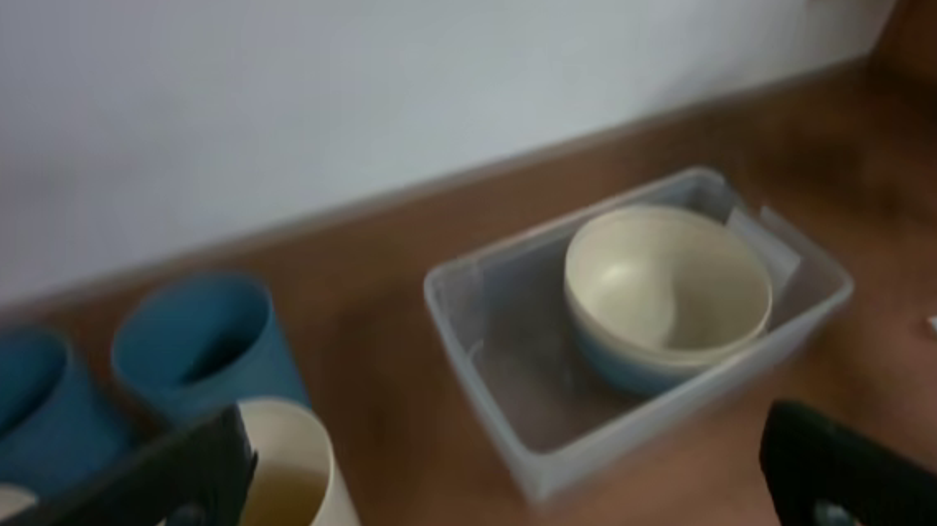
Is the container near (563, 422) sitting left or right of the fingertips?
right

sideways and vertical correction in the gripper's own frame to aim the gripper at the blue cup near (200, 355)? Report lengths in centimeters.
left: 21.3cm / down: 15.9cm

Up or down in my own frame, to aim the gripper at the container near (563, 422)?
down

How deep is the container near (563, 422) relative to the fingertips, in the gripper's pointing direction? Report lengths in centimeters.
27.0cm

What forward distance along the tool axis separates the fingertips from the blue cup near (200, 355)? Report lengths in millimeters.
222mm

